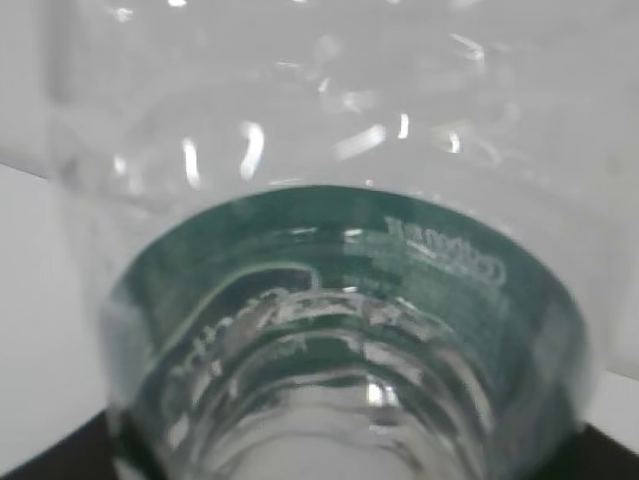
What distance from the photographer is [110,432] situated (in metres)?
0.08

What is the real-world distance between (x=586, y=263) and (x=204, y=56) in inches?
10.95

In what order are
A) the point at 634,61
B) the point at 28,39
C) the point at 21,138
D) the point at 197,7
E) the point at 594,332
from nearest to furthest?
the point at 634,61, the point at 197,7, the point at 594,332, the point at 28,39, the point at 21,138

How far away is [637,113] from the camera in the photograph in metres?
0.30

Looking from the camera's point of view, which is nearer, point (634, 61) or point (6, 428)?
point (634, 61)

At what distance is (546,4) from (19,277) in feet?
1.40

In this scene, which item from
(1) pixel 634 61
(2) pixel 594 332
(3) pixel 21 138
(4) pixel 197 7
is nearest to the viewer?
(1) pixel 634 61

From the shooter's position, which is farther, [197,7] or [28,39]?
[28,39]

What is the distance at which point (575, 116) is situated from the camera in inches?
12.54

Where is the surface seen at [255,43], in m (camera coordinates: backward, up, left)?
(-0.346, 0.117, 0.038)

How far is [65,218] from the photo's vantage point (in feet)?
1.61

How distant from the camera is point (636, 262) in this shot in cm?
36.2

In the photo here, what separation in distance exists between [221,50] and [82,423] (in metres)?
0.25

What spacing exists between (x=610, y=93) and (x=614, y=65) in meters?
0.01

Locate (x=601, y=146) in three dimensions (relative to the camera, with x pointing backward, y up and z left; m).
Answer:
(-0.324, 0.053, -0.159)

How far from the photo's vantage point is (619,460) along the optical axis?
0.07 metres

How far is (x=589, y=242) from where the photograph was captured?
0.37 metres

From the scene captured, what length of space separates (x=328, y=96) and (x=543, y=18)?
12.7 centimetres

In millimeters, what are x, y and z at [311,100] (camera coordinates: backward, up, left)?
(-356, 86, 5)

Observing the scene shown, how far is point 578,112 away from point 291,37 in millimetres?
167

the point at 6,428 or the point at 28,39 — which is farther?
the point at 28,39

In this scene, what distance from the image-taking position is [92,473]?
0.231ft

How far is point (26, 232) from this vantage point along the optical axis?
1.708ft
